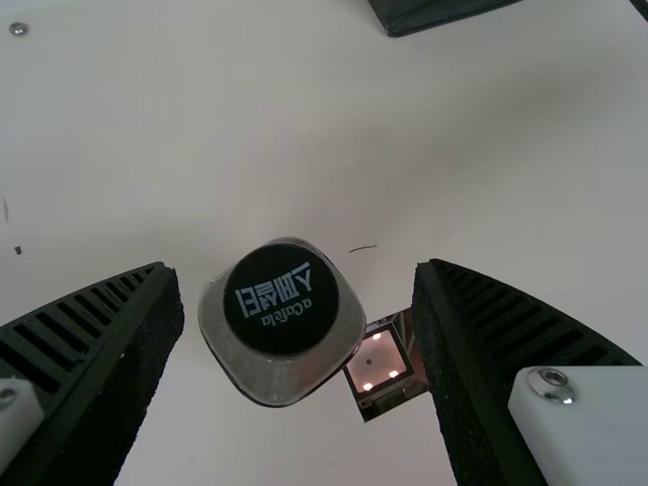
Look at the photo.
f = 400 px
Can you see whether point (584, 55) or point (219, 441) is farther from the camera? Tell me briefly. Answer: Point (584, 55) is further away.
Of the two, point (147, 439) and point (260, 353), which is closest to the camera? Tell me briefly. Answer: Point (260, 353) is in front.
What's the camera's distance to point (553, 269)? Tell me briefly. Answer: Approximately 0.324 m.
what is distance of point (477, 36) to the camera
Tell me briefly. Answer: About 0.394 m from the camera.
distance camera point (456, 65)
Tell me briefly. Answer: I'd say 0.380 m.
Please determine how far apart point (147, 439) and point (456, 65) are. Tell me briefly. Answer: Around 0.407 m, point to point.
